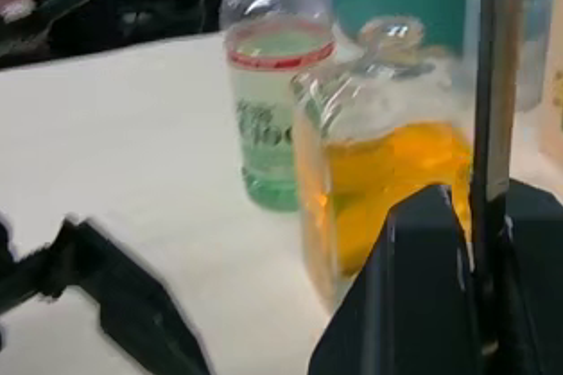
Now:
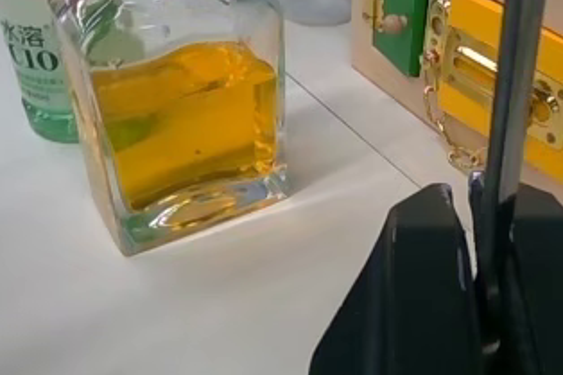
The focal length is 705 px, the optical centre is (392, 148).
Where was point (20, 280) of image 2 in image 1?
[243, 334]
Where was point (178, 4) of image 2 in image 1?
[404, 88]
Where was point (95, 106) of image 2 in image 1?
[326, 177]
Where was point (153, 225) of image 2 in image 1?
hidden
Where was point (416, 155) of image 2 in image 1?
out of view
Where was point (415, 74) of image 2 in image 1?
out of view
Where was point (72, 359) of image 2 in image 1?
out of view
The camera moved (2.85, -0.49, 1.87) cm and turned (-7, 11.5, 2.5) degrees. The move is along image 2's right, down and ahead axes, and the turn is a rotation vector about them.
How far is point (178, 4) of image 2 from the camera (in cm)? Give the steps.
In image 1: (404, 88)
Lens distortion: small
Without the rotation = (404, 88) rotated by (7, -11.5, -2.5) degrees = (255, 0)
Shift in x = 255 - 178 = 77 px
Pixels from centre = 255 - 392 = -137 px
Depth = (focal length * move right - pixels from centre * move ahead) / shift = (705 * 2.85 - (-137) * 1.87) / 77 = (2009.25 - (-256.19)) / 77 = 2265.44 / 77 = 29.4 cm
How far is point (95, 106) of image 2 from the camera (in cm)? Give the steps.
In image 1: (326, 177)
Lens distortion: small
Without the rotation = (326, 177) rotated by (7, -11.5, -2.5) degrees = (178, 96)
Shift in x = 178 - 95 = 83 px
Pixels from centre = 178 - 392 = -214 px
Depth = (focal length * move right - pixels from centre * move ahead) / shift = (705 * 2.85 - (-214) * 1.87) / 83 = (2009.25 - (-400.18)) / 83 = 2409.43 / 83 = 29.0 cm
